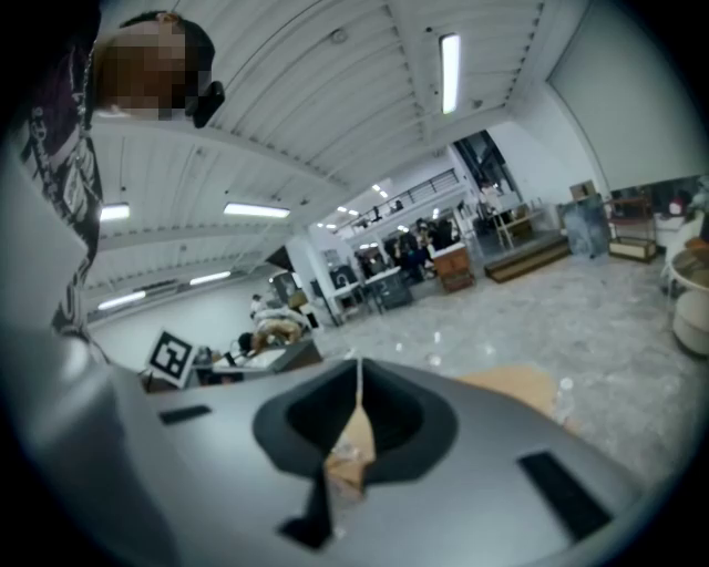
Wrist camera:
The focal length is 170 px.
Between the spot at [307, 196] and the spot at [311, 309], the object deeper in the scene is the spot at [311, 309].
The spot at [331, 313] is at a depth of 4.15 m.
Between the spot at [258, 183] and the spot at [355, 179], the one closer to the camera is the spot at [258, 183].
From the lens, the spot at [326, 144] is about 1.98 m away.
Taking depth into account, the spot at [307, 196] and the spot at [429, 282] are 3.08 m apart.
The spot at [429, 282] has a depth from the camera of 3.21 m.
